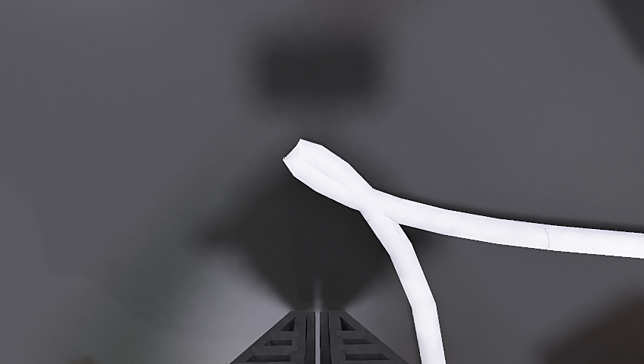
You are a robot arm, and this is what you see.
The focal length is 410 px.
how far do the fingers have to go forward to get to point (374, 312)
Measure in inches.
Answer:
Around 0.2in to go.
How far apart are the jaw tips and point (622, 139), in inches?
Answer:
The gap is 3.2in.
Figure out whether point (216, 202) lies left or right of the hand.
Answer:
From what I can see, left.
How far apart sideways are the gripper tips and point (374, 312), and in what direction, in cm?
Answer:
Best guess: 1.4cm right.
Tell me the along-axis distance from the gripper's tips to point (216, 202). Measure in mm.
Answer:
Still 8mm.
